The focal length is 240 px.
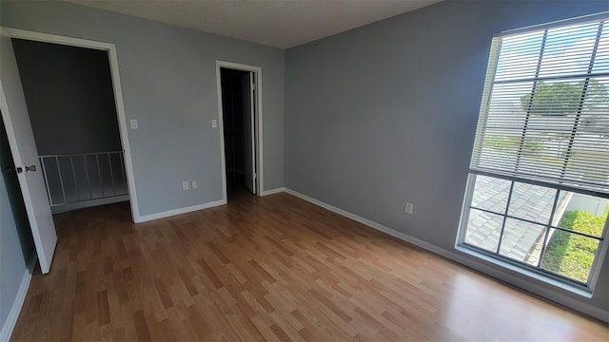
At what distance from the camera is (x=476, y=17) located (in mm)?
2082

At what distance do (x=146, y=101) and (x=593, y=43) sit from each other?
413 cm

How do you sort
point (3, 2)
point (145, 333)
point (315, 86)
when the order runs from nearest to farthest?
point (145, 333)
point (3, 2)
point (315, 86)

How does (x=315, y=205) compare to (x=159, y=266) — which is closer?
(x=159, y=266)

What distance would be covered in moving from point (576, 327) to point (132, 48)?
4.78 m

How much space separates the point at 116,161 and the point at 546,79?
5.33 metres

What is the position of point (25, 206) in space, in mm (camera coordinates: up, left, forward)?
(-307, 2406, 2092)

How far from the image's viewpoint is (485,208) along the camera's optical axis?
2299 mm

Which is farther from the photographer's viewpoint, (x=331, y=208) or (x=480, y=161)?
(x=331, y=208)

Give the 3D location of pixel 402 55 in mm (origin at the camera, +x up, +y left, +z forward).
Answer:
(1243, -1059, 2611)

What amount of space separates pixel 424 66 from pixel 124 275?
347 centimetres

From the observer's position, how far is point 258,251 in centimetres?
258

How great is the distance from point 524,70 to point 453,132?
2.21 ft

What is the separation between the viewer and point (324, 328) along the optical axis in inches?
65.4

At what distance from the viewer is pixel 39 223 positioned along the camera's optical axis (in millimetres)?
2107

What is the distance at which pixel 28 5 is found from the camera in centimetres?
225

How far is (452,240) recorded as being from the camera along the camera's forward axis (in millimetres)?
2469

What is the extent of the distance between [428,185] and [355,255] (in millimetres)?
1072

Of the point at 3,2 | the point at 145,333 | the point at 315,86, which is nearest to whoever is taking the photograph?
the point at 145,333

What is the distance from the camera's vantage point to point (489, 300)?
6.39 ft

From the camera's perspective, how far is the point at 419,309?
185 centimetres

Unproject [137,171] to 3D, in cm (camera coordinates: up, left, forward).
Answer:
(-1, 210, 305)

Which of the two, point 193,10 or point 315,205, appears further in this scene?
point 315,205
